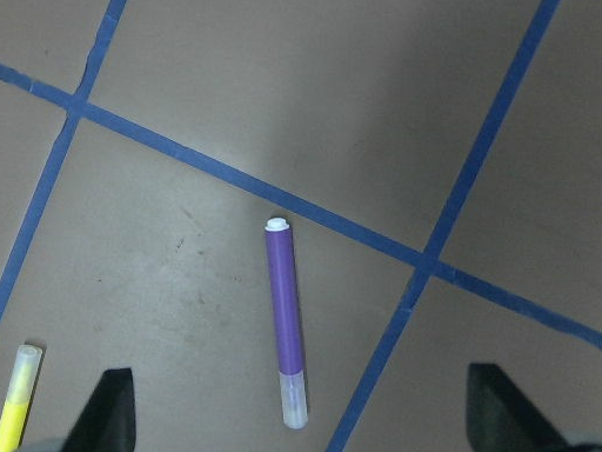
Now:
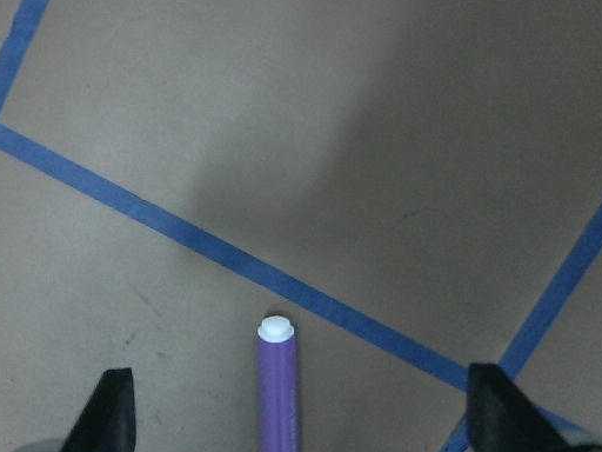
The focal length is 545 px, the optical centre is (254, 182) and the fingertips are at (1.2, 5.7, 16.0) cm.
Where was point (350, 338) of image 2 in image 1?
[327, 230]
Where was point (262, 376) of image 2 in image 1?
[270, 257]
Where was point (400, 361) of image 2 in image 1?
[362, 245]
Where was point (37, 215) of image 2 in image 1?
[115, 162]
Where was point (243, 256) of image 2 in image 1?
[253, 179]
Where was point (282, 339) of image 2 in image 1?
[281, 229]
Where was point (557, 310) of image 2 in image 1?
[463, 200]
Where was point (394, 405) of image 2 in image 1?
[361, 276]
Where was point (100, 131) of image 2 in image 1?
[154, 103]
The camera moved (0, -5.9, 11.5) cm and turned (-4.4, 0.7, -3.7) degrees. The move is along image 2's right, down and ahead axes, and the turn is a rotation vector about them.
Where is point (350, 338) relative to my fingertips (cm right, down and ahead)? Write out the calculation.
In image 1: (327, 230)
Lens distortion: small
Corrected for the turn = (327, 230) rotated by (4.4, -0.7, 3.7) degrees = (318, 192)
Disparity in y = 192 - 338 = -146 px
Pixels from centre = 192 - 182 = 10 px
Depth = (focal length × move down - pixels from centre × move ahead) / disparity = (545 × (-5.9) - 10 × 11.5) / (-146) = (-3215.5 - 115) / (-146) = -3330.5 / (-146) = 22.8 cm
Right of the camera = (x - centre x) × depth / focal length = (350 - 254) × 22.8 / 545 = 4.0 cm
Down from the camera = (y - centre y) × depth / focal length = (338 - 182) × 22.8 / 545 = 6.5 cm
From the fingertips = (right, down, depth) - fingertips = (4.0, 6.5, 22.8) - (1.2, 5.7, 16.0) = (2.8, 0.8, 6.8) cm
Between the fingers? no
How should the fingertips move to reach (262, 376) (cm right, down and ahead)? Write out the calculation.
In image 1: (270, 257)
Lens distortion: small
Corrected for the turn = (270, 257) rotated by (4.4, -0.7, 3.7) degrees = (260, 215)
Disparity in y = 215 - 376 = -161 px
Pixels from centre = 215 - 182 = 33 px
Depth = (focal length × move down - pixels from centre × move ahead) / disparity = (545 × (-5.9) - 33 × 11.5) / (-161) = (-3215.5 - 379.5) / (-161) = -3595 / (-161) = 22.3 cm
Right of the camera = (x - centre x) × depth / focal length = (262 - 254) × 22.3 / 545 = 0.3 cm
Down from the camera = (y - centre y) × depth / focal length = (376 - 182) × 22.3 / 545 = 7.9 cm
From the fingertips = (right, down, depth) - fingertips = (0.3, 7.9, 22.3) - (1.2, 5.7, 16.0) = (-0.9, 2.2, 6.3) cm
Between the fingers? no
